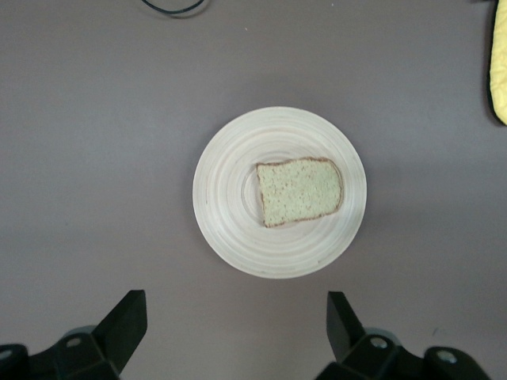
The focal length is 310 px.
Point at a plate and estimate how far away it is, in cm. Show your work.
Location: (272, 134)
Edges: (192, 192), (366, 192)
Size in pixels = 366 − 192 = 174 px
True size ≈ 30.4 cm
Depth = focal length × true size ÷ size in pixels = 310 × 30.4 ÷ 174 = 54.2 cm
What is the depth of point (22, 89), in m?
0.55
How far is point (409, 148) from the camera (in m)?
0.56
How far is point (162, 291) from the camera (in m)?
0.60
